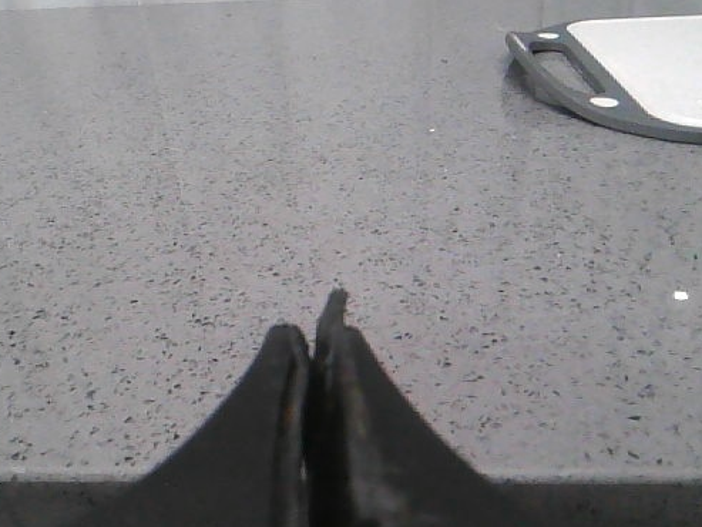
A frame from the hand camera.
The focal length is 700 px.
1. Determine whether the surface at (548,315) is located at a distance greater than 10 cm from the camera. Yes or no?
yes
